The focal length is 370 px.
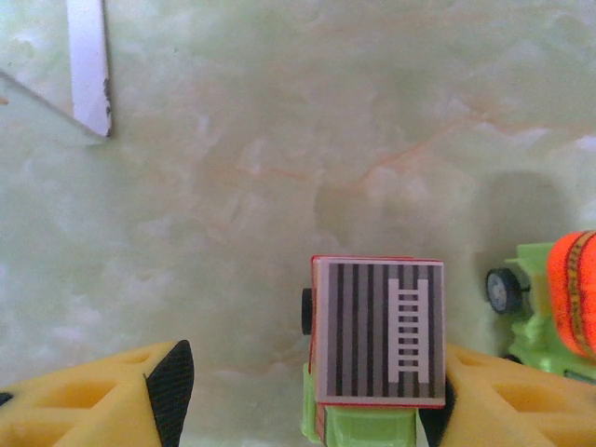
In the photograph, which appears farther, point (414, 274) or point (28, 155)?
point (28, 155)

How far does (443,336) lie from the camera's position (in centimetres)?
7.2

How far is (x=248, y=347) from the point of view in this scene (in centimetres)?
10.9

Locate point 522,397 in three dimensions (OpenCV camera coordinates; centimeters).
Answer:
(4.3, 3.3, 7.0)

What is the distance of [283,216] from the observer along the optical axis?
113mm

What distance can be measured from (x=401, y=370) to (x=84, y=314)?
9.6 cm

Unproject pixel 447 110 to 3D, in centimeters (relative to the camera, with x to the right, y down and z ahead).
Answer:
(4.7, -3.6, 11.5)

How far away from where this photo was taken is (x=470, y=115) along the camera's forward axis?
0.114m

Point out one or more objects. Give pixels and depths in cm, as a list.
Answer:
- ladder-roof car (376,331): 7.2 cm

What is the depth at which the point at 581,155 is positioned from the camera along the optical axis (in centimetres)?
11.1

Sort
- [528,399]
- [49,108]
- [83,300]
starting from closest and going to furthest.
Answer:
[528,399] → [49,108] → [83,300]

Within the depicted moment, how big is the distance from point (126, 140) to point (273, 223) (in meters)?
0.056

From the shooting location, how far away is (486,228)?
0.110 meters

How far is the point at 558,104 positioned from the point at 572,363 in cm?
7.8

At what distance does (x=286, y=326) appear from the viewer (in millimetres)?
109

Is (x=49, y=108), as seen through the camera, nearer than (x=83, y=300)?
Yes

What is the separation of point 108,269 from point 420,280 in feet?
0.306

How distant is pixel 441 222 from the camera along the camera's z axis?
0.111m
